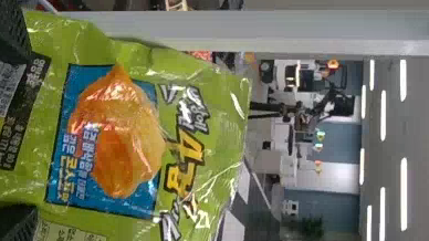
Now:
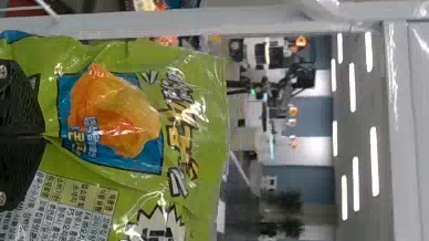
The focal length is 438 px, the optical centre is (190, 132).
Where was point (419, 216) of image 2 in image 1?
out of view
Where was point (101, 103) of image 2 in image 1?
moved
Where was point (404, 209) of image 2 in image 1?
out of view
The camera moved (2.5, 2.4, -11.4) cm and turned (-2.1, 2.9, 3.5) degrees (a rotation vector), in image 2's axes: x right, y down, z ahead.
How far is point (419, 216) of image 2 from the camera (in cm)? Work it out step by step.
In image 1: out of view, so can't triangulate
Depth by eye ≈ 25.6 cm
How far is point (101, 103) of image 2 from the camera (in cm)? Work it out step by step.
In image 1: it moved, so can't triangulate
Depth by eye ≈ 17.2 cm
